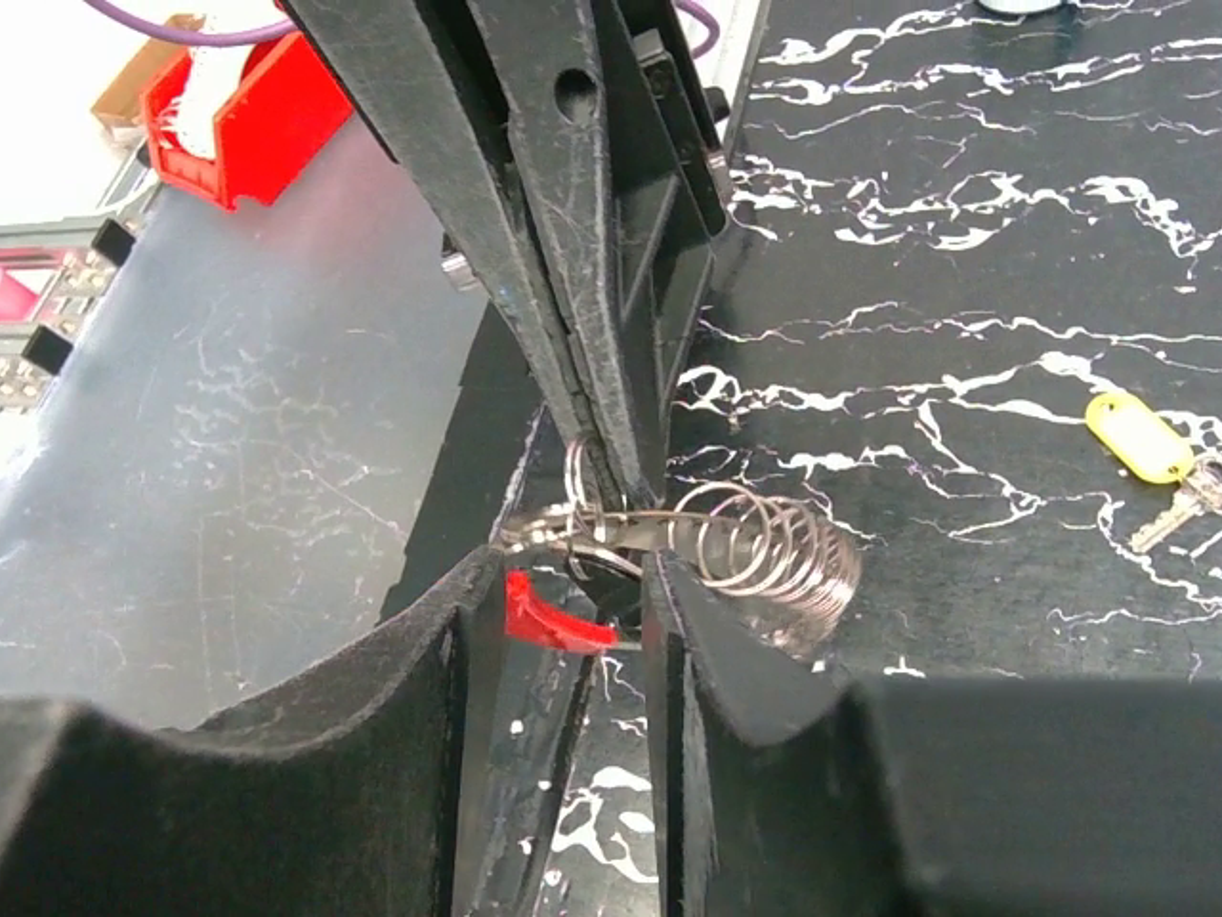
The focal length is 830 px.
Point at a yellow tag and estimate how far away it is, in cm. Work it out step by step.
Position in the image: (1137, 434)
Edge pixels: (1097, 395), (1181, 479)
Span in the image = sqrt((1181 - 1097)^2 + (479 - 395)^2) = 119 px
True span: about 4.8 cm
Distance from the camera = focal length * true span / span in the image = 830 * 4.8 / 119 = 33.5 cm
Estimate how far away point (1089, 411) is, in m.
0.358
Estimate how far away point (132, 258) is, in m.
0.687
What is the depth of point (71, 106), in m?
0.873
